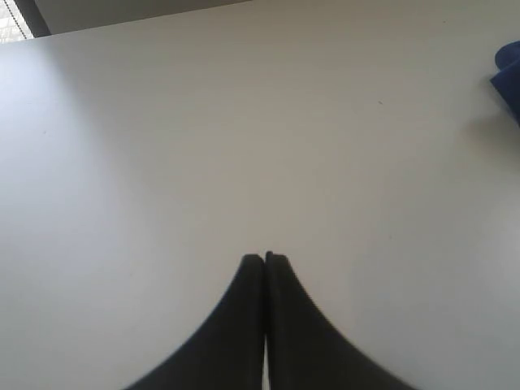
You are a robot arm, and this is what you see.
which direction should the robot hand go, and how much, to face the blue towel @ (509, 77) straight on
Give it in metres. right by 0.203, up by 0.032
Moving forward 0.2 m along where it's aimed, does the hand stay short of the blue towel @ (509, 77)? Yes.
